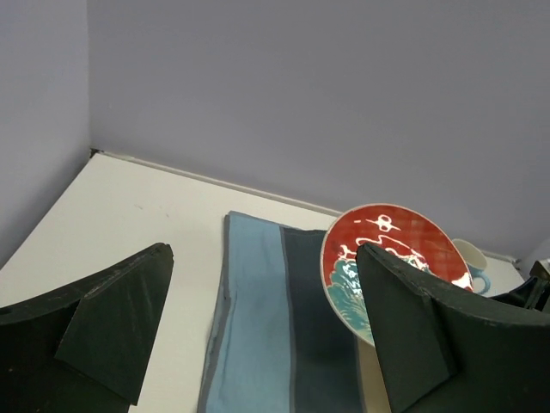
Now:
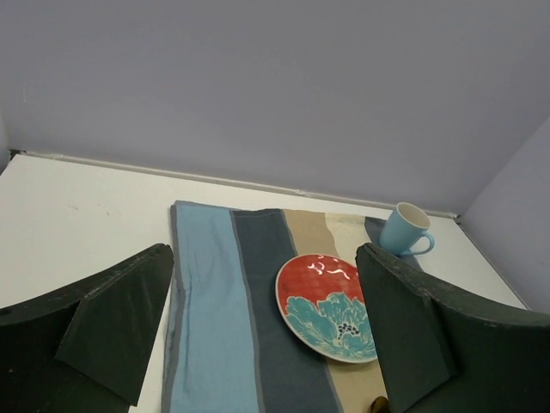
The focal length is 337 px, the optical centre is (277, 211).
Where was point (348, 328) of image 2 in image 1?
hidden
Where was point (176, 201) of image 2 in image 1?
[230, 212]
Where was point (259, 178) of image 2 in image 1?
[311, 198]
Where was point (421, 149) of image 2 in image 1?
[483, 185]
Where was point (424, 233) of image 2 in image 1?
[480, 274]
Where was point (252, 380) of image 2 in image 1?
[286, 398]
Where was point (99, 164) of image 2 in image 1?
[164, 169]
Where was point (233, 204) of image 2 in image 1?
[285, 221]
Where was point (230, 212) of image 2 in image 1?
[280, 228]
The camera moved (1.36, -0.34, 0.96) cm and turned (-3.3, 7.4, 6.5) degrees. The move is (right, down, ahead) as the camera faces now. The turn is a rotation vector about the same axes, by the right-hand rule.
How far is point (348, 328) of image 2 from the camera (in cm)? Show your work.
In image 1: hidden, so can't triangulate
Depth ≈ 55.5 cm
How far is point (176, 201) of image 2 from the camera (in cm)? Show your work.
In image 1: (230, 212)
Lens distortion: small
Without the rotation = (230, 212) rotated by (3.3, -7.4, -6.5) degrees = (184, 200)
Disparity in x = 184 - 176 = 8 px, too small to triangulate
Depth ≈ 66.6 cm
